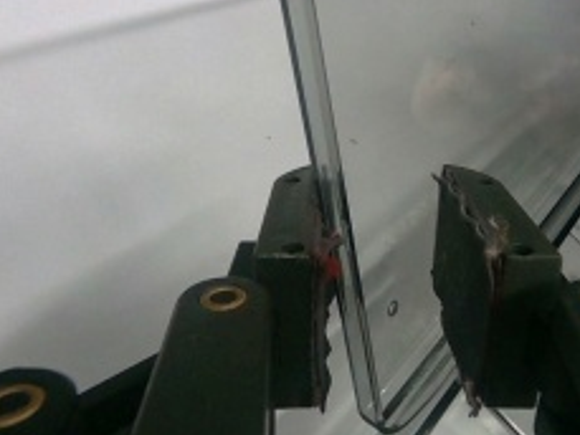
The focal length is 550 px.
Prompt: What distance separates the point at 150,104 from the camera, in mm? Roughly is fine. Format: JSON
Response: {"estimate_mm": 184}

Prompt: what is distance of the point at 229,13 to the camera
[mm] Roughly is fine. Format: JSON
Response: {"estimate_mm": 225}

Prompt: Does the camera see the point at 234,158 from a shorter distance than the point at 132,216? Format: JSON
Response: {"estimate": false}

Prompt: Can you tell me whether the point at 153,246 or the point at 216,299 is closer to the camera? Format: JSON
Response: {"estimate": "point at 216,299"}

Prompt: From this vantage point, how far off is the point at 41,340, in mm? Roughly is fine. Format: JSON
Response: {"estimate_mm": 134}

